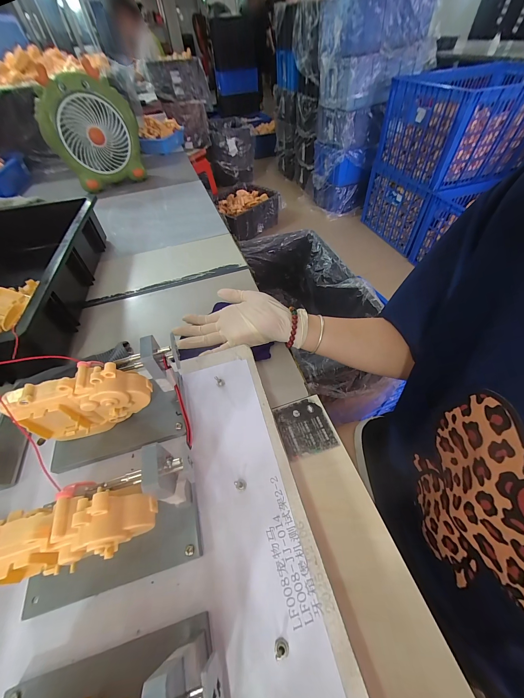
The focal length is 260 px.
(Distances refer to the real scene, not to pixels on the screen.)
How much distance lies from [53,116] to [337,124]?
180.5 cm

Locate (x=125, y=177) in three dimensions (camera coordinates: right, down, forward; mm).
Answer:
(-448, -563, 852)

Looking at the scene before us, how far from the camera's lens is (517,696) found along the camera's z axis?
0.940 feet

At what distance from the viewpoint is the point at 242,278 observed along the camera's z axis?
50.9cm

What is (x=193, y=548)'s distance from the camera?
0.19 m

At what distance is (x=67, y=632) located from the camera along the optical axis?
0.17m

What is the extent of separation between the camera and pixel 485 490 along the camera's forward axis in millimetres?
199

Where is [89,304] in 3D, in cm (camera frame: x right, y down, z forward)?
(-31.9, -8.3, 48.2)

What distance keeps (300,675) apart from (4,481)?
267 millimetres

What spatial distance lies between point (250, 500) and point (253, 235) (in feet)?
6.58

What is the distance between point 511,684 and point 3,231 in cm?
109.1

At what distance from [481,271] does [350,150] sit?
7.418ft

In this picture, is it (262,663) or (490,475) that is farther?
(490,475)

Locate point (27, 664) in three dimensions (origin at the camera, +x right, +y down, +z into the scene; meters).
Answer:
(-0.150, 0.202, 0.167)

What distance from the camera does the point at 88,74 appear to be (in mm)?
708

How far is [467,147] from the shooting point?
1368 millimetres

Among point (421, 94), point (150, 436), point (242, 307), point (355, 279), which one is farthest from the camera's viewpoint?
point (421, 94)

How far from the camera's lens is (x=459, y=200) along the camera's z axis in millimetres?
1586

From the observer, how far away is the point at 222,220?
2.214 feet

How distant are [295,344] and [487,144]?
6.137 ft

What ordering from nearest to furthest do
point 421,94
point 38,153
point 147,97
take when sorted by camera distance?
point 38,153 < point 421,94 < point 147,97

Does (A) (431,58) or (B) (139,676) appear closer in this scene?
(B) (139,676)

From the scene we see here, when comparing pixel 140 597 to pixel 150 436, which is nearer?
pixel 140 597
